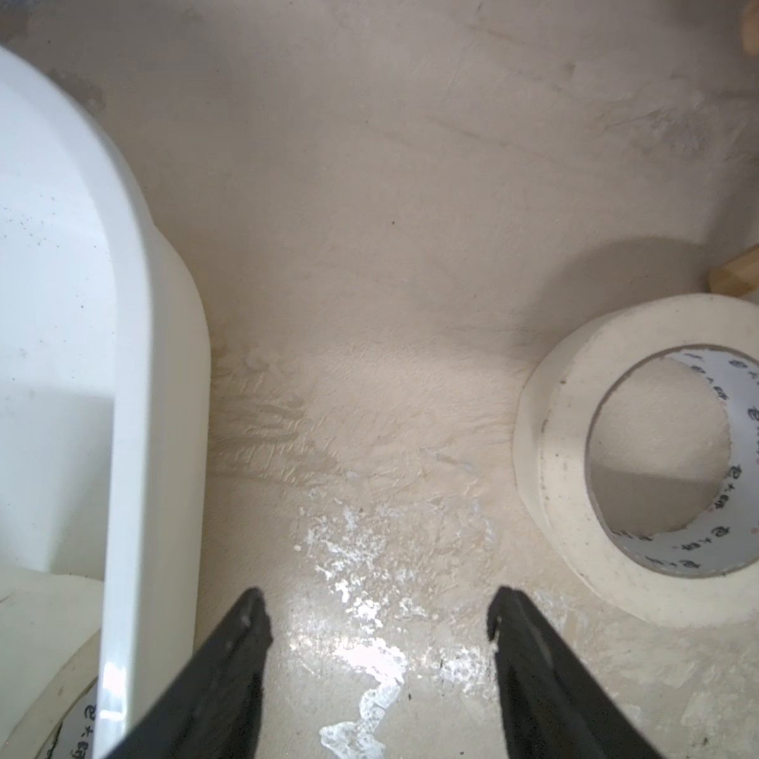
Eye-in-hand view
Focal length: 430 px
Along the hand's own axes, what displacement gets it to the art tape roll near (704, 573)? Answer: It's 4.7 inches right, 1.8 inches down and 2.0 inches forward in the gripper's frame.
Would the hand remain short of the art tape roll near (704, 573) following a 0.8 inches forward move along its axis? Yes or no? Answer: Yes
